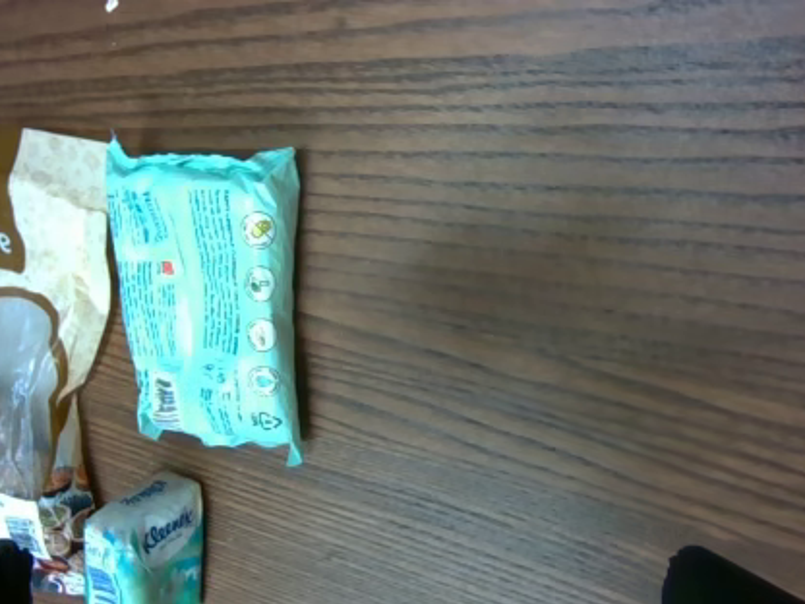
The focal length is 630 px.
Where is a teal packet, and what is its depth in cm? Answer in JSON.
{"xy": [200, 206], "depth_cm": 22.5}
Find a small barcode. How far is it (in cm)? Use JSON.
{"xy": [24, 525], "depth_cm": 29.4}
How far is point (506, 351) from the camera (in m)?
0.233
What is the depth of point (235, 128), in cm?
24.4
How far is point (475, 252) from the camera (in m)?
0.228
